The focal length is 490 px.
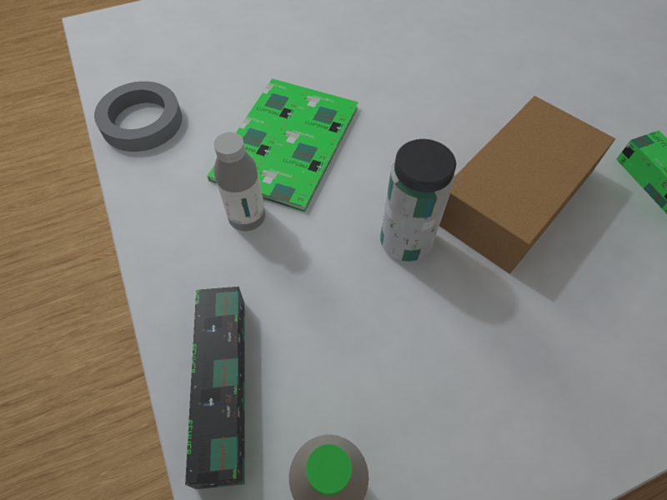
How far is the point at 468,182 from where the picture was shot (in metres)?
0.552

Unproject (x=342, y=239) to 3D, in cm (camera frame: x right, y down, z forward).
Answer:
(1.1, -1.3, 59.1)

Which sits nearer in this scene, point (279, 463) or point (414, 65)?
point (279, 463)

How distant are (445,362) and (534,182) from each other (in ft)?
0.746

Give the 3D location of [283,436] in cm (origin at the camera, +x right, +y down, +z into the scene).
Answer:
(-4.9, 18.0, 47.4)

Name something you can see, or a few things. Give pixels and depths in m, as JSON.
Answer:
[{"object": "bottle", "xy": [238, 182], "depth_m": 0.519}, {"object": "box", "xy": [522, 182], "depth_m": 0.553}]

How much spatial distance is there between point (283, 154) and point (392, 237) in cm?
20.0

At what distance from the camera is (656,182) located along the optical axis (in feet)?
2.007

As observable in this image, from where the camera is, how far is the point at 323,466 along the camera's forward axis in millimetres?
322

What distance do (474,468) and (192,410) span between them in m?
0.268

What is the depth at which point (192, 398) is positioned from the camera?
452mm

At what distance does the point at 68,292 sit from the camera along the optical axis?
1.596 meters

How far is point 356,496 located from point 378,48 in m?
0.655

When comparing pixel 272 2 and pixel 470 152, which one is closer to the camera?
pixel 470 152

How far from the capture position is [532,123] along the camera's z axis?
0.600 metres

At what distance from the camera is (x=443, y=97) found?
719 millimetres

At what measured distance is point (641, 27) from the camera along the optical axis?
809 mm

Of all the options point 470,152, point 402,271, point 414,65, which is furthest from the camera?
point 414,65
